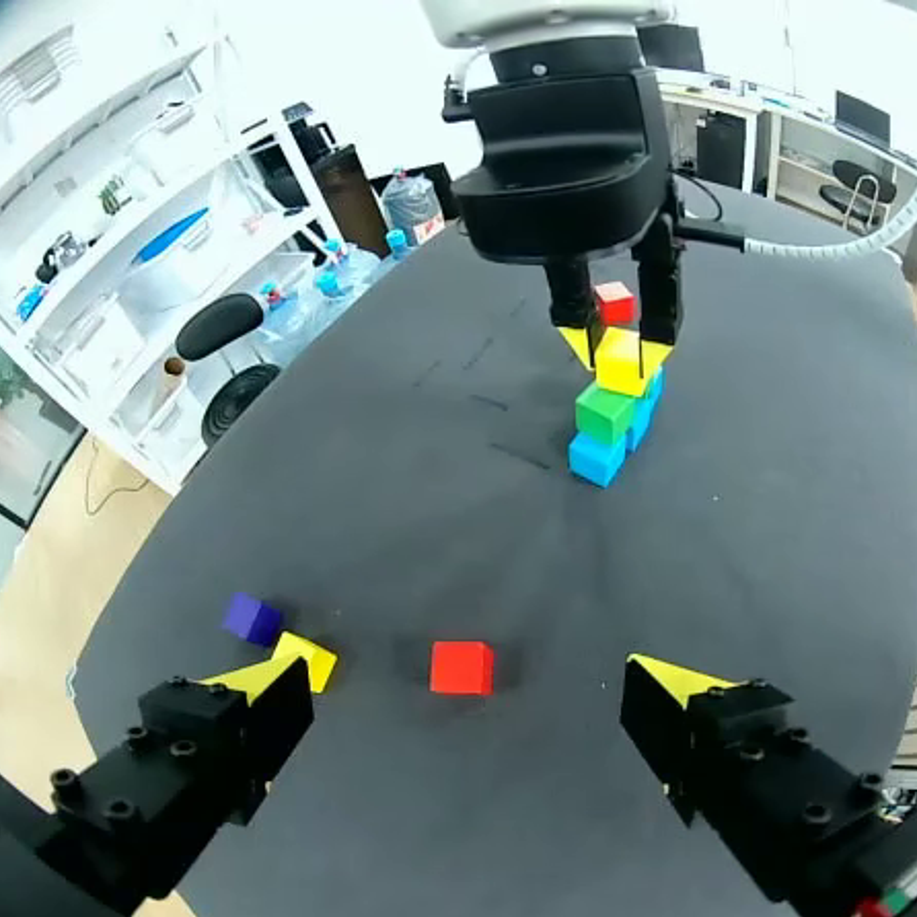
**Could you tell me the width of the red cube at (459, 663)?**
34 mm.

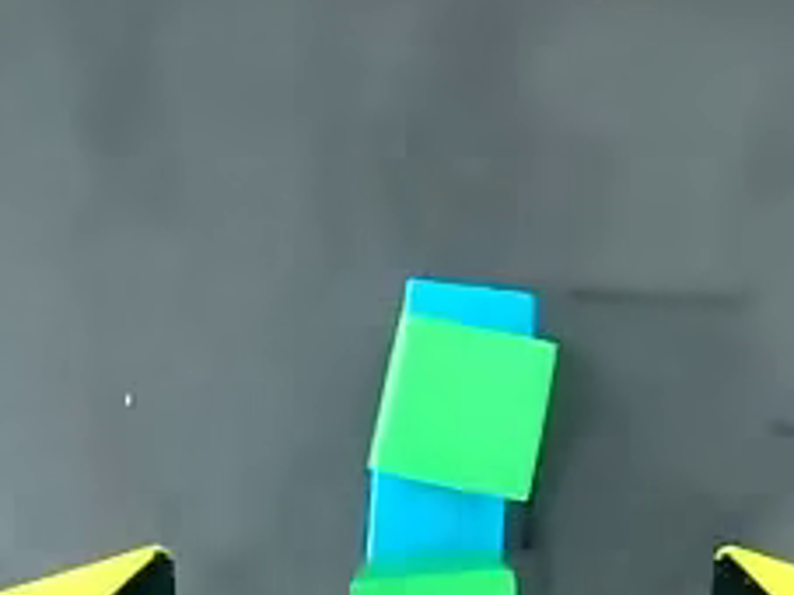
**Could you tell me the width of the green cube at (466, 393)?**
29 mm.

